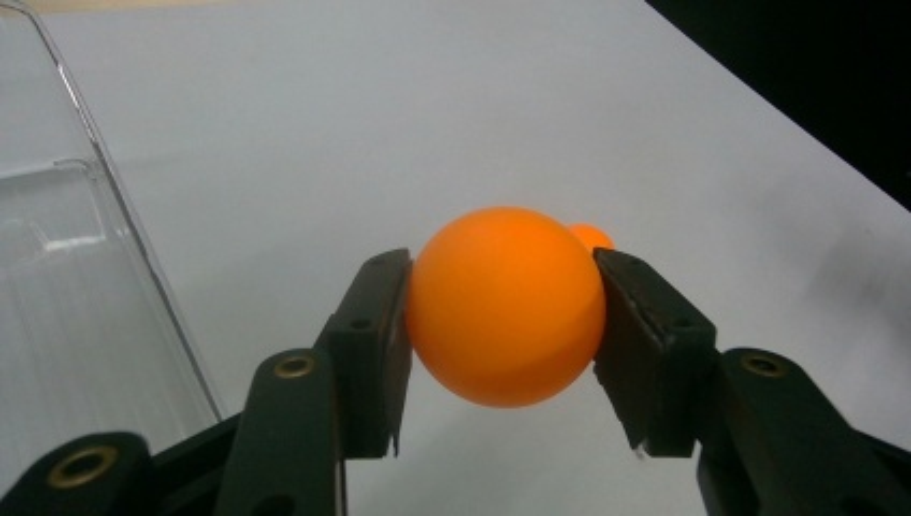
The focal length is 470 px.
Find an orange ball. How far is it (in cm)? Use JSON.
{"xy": [508, 306], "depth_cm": 8.0}
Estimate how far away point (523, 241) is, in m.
0.084
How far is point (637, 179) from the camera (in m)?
0.343
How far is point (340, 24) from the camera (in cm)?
33.5
